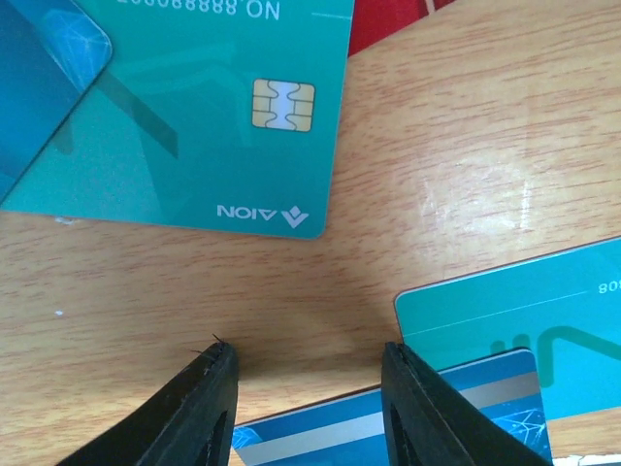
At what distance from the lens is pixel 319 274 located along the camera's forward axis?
8.6 centimetres

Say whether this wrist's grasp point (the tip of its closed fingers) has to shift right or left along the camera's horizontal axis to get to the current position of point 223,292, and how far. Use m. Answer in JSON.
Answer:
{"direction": "left", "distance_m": 0.020}

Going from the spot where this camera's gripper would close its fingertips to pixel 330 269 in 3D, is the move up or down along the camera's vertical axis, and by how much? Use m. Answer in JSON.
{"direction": "up", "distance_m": 0.025}

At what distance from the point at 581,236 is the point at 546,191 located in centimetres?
1.5

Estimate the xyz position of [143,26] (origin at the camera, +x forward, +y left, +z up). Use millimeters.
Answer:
(64, 28, 35)

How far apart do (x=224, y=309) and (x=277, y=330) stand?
1.4cm

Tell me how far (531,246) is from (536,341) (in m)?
0.028

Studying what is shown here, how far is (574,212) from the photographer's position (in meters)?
0.079

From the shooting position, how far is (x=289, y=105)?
7.0 centimetres

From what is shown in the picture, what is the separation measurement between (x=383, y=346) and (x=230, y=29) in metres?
0.077

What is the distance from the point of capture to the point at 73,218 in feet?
0.260

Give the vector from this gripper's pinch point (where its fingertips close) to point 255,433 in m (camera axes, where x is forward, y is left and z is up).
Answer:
(0.012, 0.015, -0.024)

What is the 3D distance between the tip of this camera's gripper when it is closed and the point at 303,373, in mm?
4

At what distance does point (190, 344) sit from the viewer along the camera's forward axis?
0.094 m

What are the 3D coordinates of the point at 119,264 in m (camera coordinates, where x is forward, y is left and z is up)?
(0.084, 0.042, -0.008)

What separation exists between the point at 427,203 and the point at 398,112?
2.0 centimetres

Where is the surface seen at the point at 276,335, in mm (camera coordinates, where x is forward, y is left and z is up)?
(93, 8, -26)

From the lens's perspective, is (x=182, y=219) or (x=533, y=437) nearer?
(x=182, y=219)

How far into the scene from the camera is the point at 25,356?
0.312 feet

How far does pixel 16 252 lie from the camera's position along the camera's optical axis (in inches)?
3.26

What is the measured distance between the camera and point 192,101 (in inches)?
2.73

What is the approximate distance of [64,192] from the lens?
0.077 m

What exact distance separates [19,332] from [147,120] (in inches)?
2.53

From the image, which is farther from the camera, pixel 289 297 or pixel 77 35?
pixel 289 297
